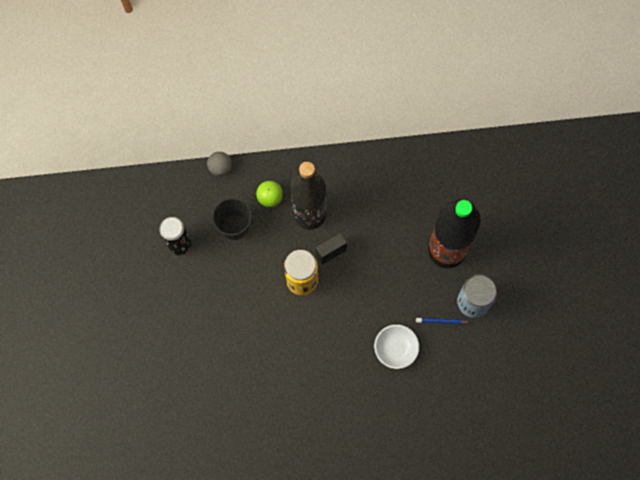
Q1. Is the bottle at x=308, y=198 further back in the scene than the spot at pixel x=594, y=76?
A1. nope

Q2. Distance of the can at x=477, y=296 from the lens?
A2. 2.20 meters

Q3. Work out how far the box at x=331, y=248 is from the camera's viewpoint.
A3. 2.28 meters

